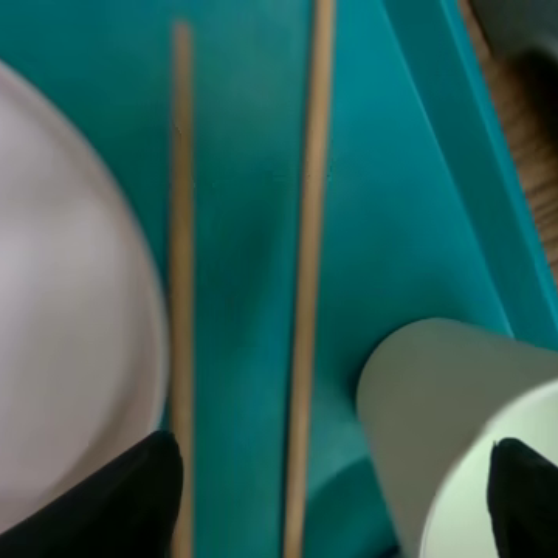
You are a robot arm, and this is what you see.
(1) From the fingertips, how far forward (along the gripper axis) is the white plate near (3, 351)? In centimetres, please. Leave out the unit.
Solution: 6.1
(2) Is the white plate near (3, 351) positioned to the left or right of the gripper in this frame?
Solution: left
